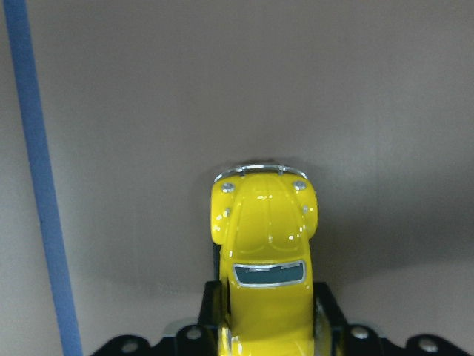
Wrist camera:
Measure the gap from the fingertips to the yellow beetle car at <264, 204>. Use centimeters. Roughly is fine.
The yellow beetle car at <264, 204> is 5 cm away.
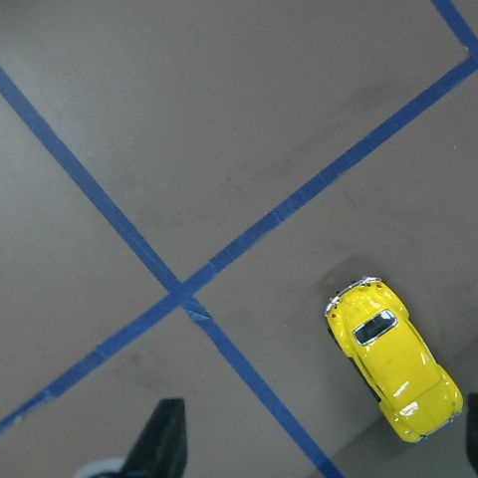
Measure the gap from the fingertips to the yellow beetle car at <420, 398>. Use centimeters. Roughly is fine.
The yellow beetle car at <420, 398> is 14 cm away.
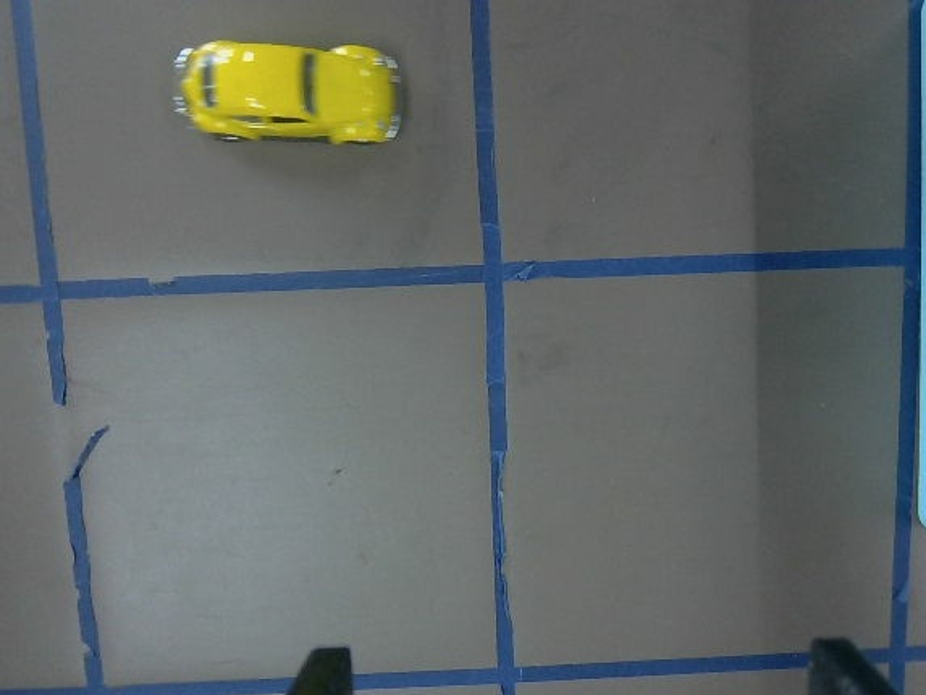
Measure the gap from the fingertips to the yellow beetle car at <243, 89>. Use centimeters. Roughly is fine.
The yellow beetle car at <243, 89> is 34 cm away.
